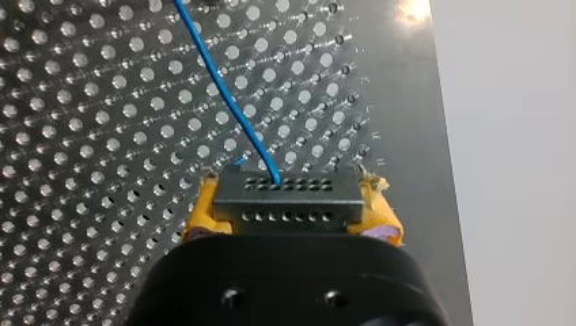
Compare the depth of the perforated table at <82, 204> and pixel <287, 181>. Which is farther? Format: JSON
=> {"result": "perforated table at <82, 204>"}
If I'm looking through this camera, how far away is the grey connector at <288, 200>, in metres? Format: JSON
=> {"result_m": 0.118}
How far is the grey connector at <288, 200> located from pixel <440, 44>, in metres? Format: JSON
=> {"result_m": 0.218}
